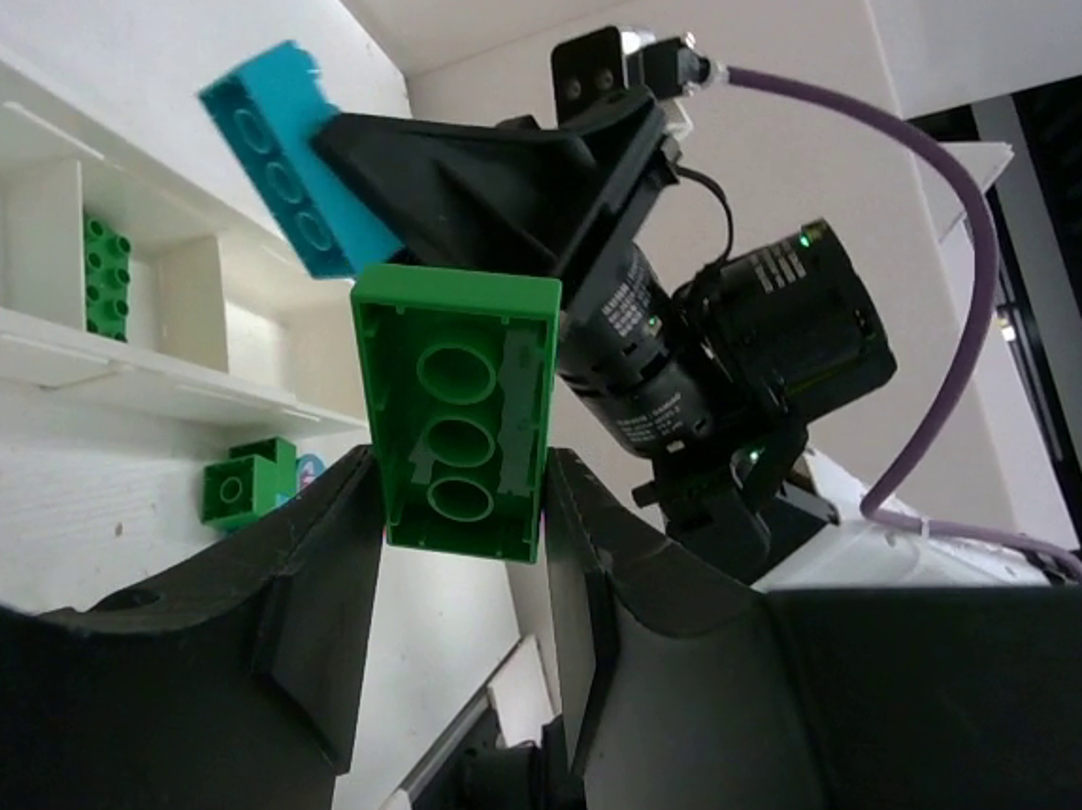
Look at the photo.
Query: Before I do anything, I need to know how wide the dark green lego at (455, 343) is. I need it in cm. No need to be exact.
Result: I'd say 3 centimetres.
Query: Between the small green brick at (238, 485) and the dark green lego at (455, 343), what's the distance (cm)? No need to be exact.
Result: They're about 30 centimetres apart.
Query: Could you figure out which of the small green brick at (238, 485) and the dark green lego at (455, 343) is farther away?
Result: The small green brick sits farther back.
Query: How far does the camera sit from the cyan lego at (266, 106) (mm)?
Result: The camera is 191 millimetres from the cyan lego at (266, 106).
